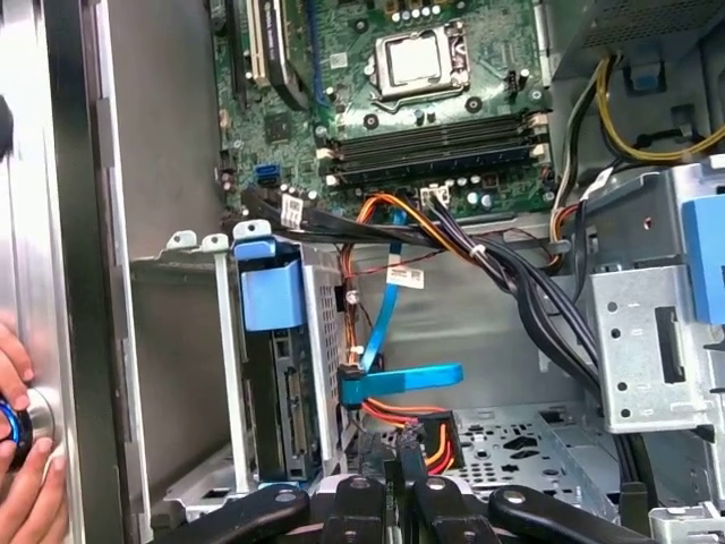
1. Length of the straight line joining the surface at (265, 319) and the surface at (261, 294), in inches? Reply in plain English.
The distance of the surface at (265, 319) from the surface at (261, 294) is about 0.4 inches.
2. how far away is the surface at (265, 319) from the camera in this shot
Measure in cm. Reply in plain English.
In camera coordinates, the surface at (265, 319) has a depth of 19.6 centimeters.
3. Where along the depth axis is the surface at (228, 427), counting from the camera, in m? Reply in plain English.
The z-distance from the camera to the surface at (228, 427) is 0.313 meters.
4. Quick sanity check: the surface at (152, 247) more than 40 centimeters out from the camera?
No.
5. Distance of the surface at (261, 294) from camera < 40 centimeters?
Yes.
